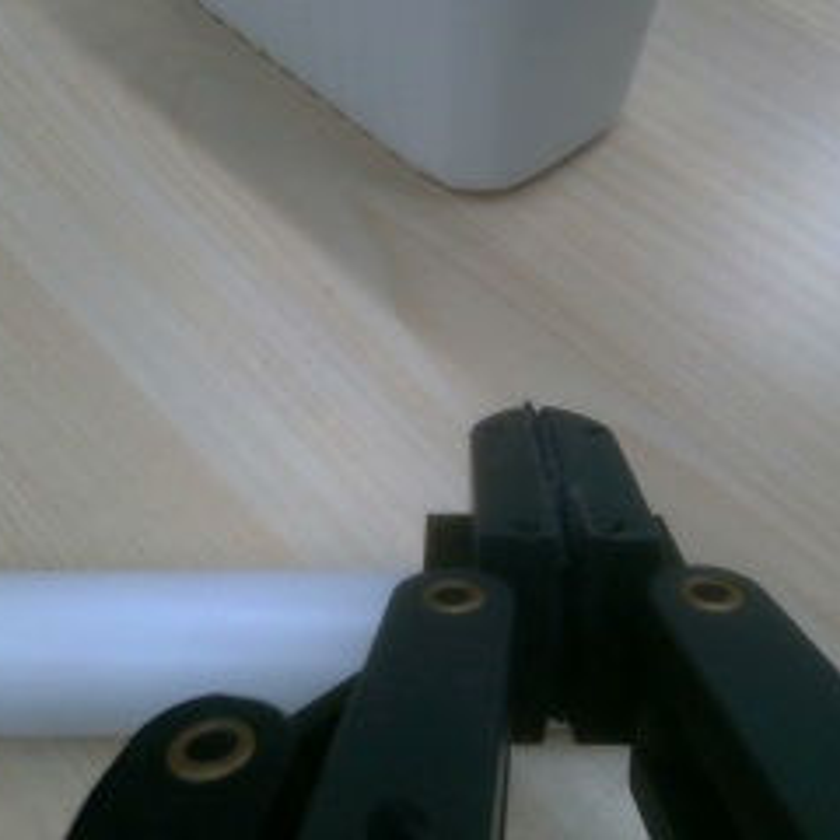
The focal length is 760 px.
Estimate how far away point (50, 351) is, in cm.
16.5
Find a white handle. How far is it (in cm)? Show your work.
Pixel: (8, 652)
Edges: (63, 572), (63, 733)
Size in the image = 733 − 572 = 161 px
Physical size ≈ 2.4 cm
Distance = focal length × physical size / size in the image = 760 × 2.4 / 161 = 11.3 cm
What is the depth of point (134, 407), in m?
0.159
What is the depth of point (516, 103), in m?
0.170
